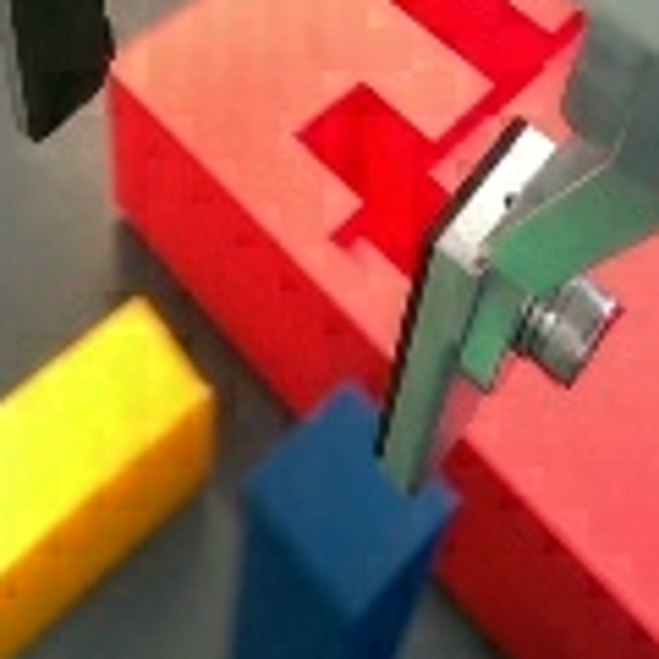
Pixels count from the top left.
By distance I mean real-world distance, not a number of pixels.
<question>Distance from pixel (562, 409) to pixel (41, 387)? Answer in a sentence.</question>
<answer>Measured in 3D, the distance from pixel (41, 387) to pixel (562, 409) is 148 mm.</answer>
<question>Distance from pixel (376, 612) to pixel (425, 337)? Answer in a sentence.</question>
<answer>Measured in 3D, the distance from pixel (425, 337) to pixel (376, 612) is 59 mm.</answer>
<question>Distance from pixel (513, 277) to pixel (200, 332)? Answer in a sentence.</question>
<answer>Measured in 3D, the distance from pixel (200, 332) to pixel (513, 277) is 211 mm.</answer>
<question>Is pixel (513, 277) further away from the camera than pixel (562, 409)? Reply YES or NO.</question>
<answer>NO.</answer>
<question>I need to know which is nearer the camera, pixel (41, 387) or pixel (63, 8). Answer in a sentence.</question>
<answer>Of pixel (41, 387) and pixel (63, 8), nearest the camera position is pixel (63, 8).</answer>
<question>Distance of pixel (200, 332) from the lens? Answer in a sentence.</question>
<answer>Relative to the camera, pixel (200, 332) sits at a depth of 313 mm.</answer>
